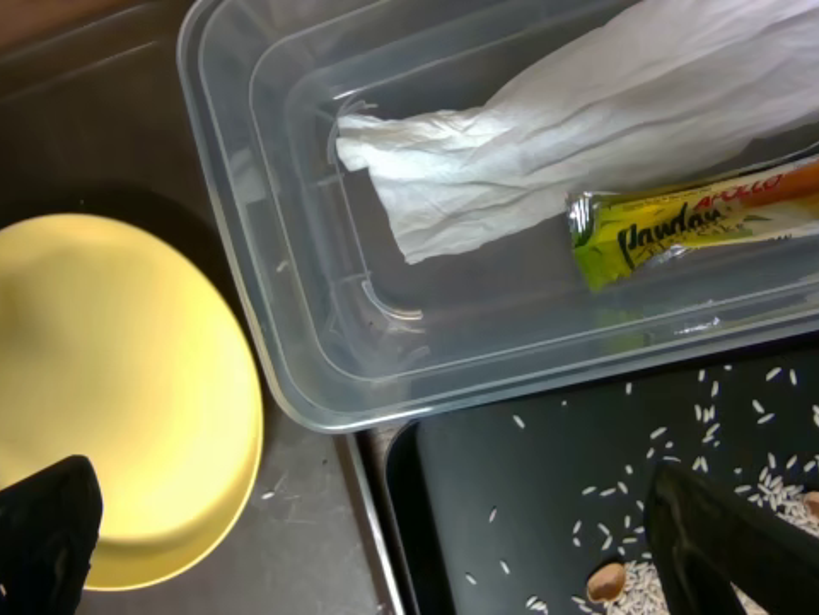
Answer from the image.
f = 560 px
### Is the black tray at pixel x=470, y=463 sitting left or right of the fingertips?
right

### L/R offset to the white napkin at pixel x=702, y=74 from the tips?
5.1 inches right

### For the gripper to line up with the white napkin, what vertical move in the gripper frame is needed?
2.5 inches up

### how far do I still have to push forward to be even with the white napkin
about 6.2 inches

### Work out how far the black tray at pixel x=470, y=463 is from the camera's viewpoint.
about 10.3 inches

